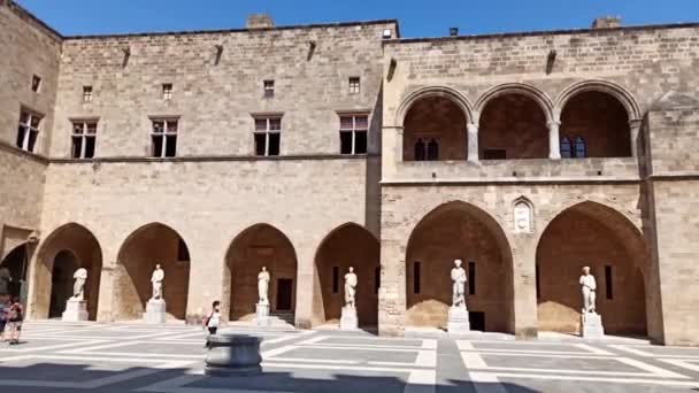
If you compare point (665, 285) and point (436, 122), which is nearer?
point (665, 285)

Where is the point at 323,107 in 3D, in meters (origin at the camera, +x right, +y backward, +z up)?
(-0.99, -20.70, 3.39)

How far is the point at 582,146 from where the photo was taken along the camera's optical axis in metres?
19.7

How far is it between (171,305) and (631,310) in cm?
1752

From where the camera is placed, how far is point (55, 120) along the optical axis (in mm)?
22391

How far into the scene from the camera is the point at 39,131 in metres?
21.6

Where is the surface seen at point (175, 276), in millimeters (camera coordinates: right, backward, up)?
(-7301, -22781, -3349)

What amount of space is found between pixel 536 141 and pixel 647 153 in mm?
4286

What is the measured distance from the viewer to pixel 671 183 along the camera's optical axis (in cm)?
1573

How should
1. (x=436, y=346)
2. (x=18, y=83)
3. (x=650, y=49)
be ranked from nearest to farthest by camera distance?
(x=436, y=346), (x=650, y=49), (x=18, y=83)

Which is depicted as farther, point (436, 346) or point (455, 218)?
point (455, 218)

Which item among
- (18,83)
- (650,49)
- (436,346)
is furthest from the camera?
(18,83)

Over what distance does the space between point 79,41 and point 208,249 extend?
10778 millimetres

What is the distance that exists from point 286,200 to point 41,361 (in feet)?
36.2

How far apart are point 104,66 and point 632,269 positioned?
71.3 ft

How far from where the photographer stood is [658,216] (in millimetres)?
15625

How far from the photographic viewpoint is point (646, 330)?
60.4 feet

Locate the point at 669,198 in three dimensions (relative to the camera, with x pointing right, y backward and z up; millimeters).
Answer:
(9243, -15688, -50)

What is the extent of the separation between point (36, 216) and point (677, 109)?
74.5 ft

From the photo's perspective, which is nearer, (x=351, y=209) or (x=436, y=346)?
(x=436, y=346)

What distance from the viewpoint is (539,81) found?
1772 centimetres

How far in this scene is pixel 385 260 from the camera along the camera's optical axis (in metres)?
17.3

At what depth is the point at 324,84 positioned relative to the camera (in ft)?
68.5
